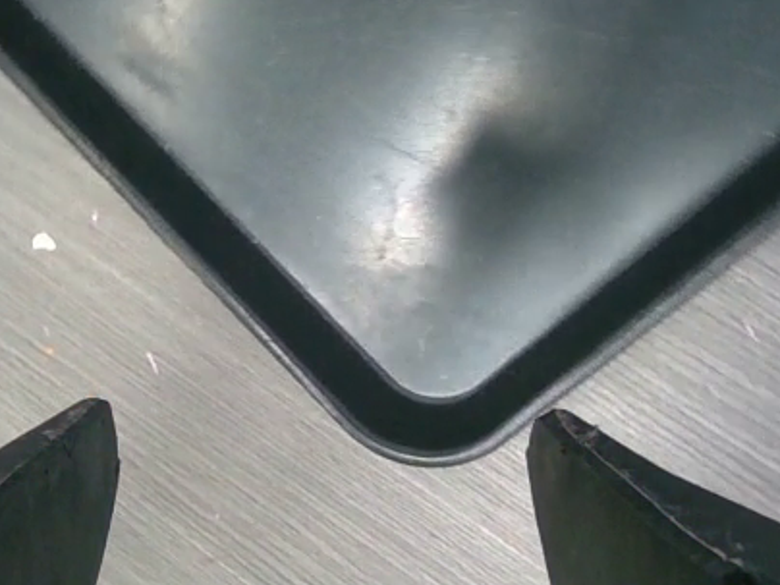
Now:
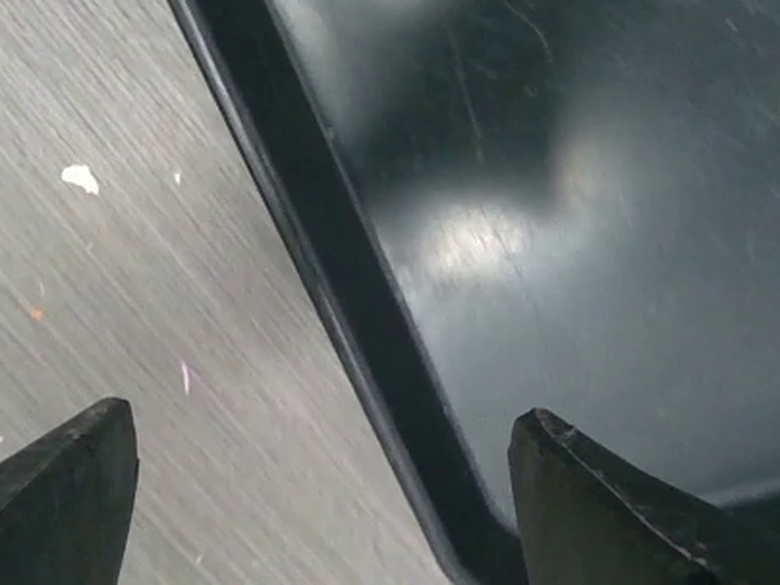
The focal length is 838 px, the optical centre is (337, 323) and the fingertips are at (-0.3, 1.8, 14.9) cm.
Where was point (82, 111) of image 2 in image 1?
[29, 197]
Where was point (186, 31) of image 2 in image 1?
[55, 123]
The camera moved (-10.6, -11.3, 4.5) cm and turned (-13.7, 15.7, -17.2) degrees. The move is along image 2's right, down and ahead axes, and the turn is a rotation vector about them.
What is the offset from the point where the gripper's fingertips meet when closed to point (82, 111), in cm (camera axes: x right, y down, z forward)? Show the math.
In image 1: (29, 197)
Lens distortion: small
Without the rotation = (29, 197) rotated by (13.7, -15.7, 17.2) degrees = (-208, -208)
Parallax in y = -208 − 111 = -319 px
Pixels from centre = -208 − 323 = -531 px
Depth = (focal length × move down − pixels from centre × move ahead) ÷ parallax = (838 × (-11.3) − (-531) × 4.5) ÷ (-319) = (-9469.4 − (-2389.5)) ÷ (-319) = -7079.9 ÷ (-319) = 22.2 cm
Right of the camera = (x − centre x) × depth ÷ focal length = (82 − 337) × 22.2 ÷ 838 = -6.8 cm
Down from the camera = (y − centre y) × depth ÷ focal length = (111 − 323) × 22.2 ÷ 838 = -5.6 cm
Offset = (right, down, depth) − fingertips = (-6.8, -5.6, 22.2) − (-0.3, 1.8, 14.9) = (-6.5, -7.4, 7.3) cm
Would closing now pinch that exact spot? no
